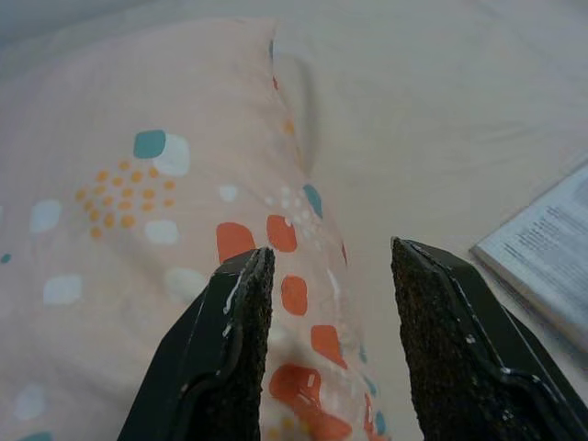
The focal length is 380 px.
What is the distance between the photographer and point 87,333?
178 millimetres

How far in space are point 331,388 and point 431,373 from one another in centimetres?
12.8

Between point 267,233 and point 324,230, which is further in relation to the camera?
point 324,230

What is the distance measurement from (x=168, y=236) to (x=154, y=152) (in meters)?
0.067

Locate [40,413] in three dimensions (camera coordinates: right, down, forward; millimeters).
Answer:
(-113, 83, 162)

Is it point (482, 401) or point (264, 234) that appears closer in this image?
point (482, 401)

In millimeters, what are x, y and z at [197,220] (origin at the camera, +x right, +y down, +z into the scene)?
(-58, -1, 215)

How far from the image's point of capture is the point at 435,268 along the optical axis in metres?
0.082

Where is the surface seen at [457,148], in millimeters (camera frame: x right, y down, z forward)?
(178, -83, 420)

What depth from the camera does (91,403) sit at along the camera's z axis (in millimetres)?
162

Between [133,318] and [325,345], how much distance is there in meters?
0.101

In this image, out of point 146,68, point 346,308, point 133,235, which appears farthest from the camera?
point 146,68

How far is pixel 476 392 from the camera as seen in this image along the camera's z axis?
0.208 feet

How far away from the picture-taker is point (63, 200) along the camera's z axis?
0.225m

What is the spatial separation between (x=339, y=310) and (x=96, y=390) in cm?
13.4

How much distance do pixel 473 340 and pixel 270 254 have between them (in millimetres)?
66

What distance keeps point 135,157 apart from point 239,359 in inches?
7.99

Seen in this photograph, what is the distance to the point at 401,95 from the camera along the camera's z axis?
0.479m

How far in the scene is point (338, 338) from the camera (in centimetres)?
21.9

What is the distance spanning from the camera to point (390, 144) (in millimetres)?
434

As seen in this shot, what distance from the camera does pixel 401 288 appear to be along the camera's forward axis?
106mm

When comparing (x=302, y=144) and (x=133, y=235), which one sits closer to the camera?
(x=133, y=235)

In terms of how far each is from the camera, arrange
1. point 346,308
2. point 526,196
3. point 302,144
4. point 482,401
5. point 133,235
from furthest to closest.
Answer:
point 302,144, point 526,196, point 346,308, point 133,235, point 482,401
